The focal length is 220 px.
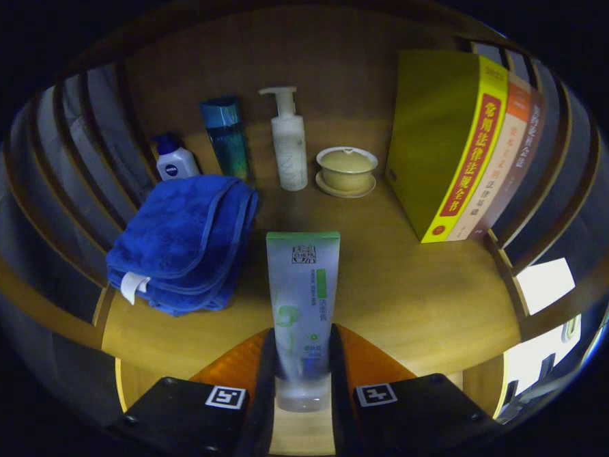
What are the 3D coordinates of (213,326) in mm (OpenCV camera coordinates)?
(-96, 115, 199)

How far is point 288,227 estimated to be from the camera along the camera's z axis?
0.28 m

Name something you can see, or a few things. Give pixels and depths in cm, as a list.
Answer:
- wooden tabletop (427, 302): 19.7 cm

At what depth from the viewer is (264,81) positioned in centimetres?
23.4

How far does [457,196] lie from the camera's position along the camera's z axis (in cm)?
18.2

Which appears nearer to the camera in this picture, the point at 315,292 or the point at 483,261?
the point at 315,292

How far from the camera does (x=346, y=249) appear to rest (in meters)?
0.25

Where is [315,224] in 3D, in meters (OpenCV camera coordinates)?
(0.014, -0.006, 0.283)

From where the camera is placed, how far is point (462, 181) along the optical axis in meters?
0.17

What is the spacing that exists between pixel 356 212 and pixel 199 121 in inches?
11.08

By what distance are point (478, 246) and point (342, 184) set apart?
216 mm

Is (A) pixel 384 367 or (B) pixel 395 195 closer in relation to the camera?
(A) pixel 384 367

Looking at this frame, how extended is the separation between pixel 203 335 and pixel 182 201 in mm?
169

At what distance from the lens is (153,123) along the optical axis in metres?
0.26

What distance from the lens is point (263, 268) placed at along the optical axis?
243 mm

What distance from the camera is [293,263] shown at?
0.363 ft

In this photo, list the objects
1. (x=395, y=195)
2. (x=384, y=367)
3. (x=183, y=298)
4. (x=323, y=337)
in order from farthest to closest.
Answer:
1. (x=395, y=195)
2. (x=183, y=298)
3. (x=323, y=337)
4. (x=384, y=367)

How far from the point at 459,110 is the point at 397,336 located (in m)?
0.24
